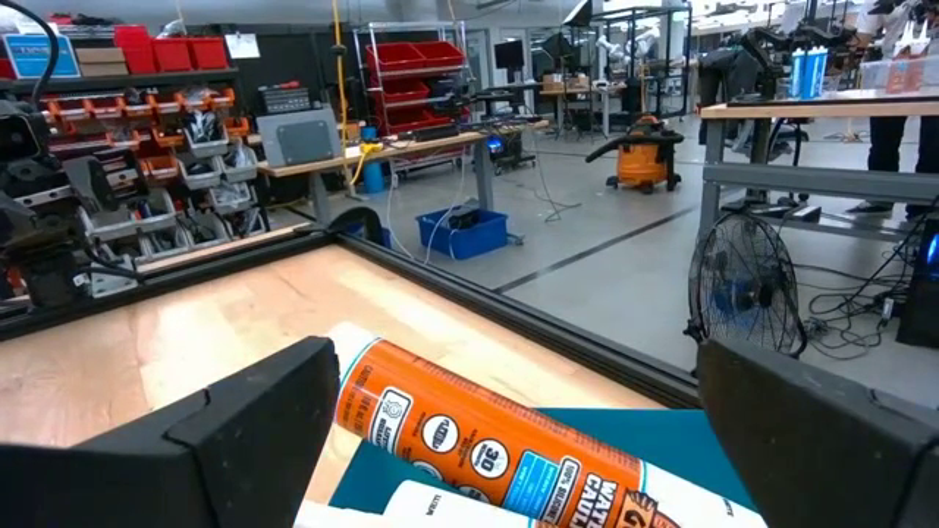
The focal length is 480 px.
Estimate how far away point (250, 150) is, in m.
2.101
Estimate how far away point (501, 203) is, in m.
3.917
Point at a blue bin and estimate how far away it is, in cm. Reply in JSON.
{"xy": [458, 242], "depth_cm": 284.4}
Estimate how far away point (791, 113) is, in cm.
205.8
